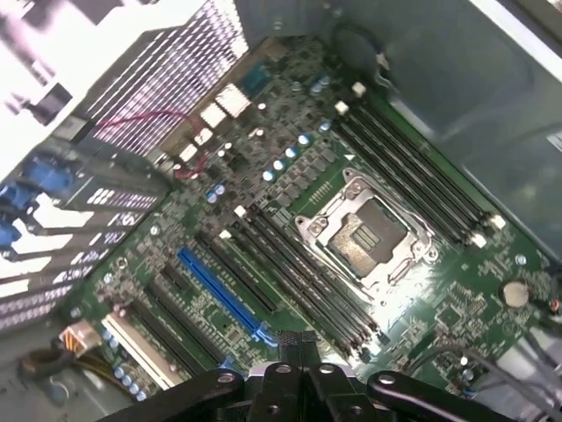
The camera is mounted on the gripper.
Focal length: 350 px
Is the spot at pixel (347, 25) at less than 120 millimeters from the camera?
Nope

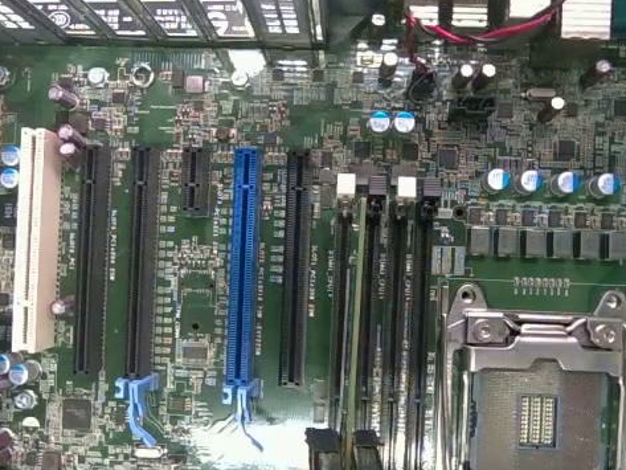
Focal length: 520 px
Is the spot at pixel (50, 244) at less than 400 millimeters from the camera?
Yep

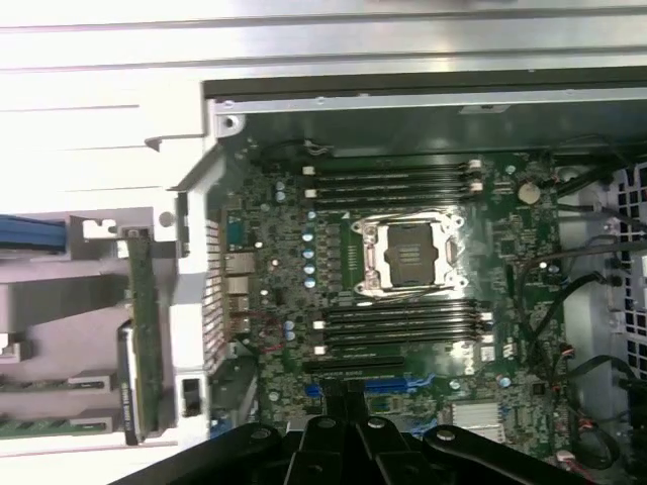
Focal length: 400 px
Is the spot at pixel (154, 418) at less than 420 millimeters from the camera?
Yep

